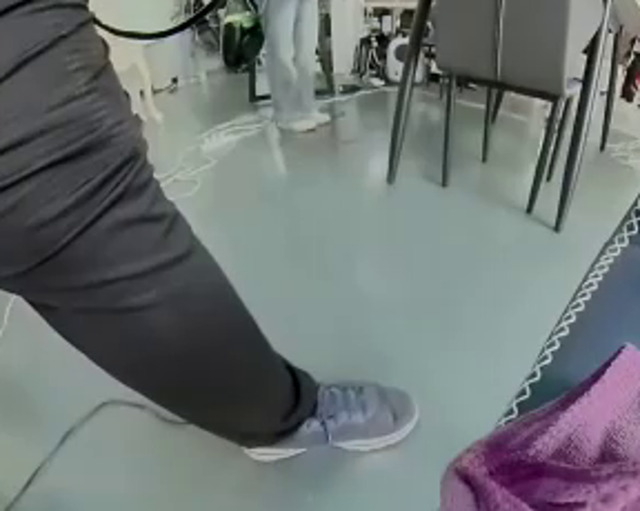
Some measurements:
Input: Farther one, the spot at pixel column 427, row 345 or the spot at pixel column 514, row 161?
Output: spot at pixel column 514, row 161
Input: Is the spot at pixel column 274, row 163 out past 4 meters from the camera? Return a boolean.
Output: False
Input: Determine whether the spot at pixel column 445, row 212 is located at a distance greater than 2 meters from the camera. Return a boolean.
Output: False
Input: Depth reading at the spot at pixel column 321, row 85, in metres?
Output: 3.01
Input: What's the camera depth reading for the spot at pixel column 363, row 172, in metres?
Output: 1.39
Input: How far from the camera would you say the spot at pixel column 334, row 92 is, in metres?
Output: 2.80
Input: I'm wondering how far the spot at pixel column 427, row 345 is from the spot at pixel column 334, row 92. Answer in metres.
Output: 2.62
Input: Let me check the distance from the spot at pixel column 363, row 172 to the spot at pixel column 321, row 85. Answer in metres.
Output: 1.98
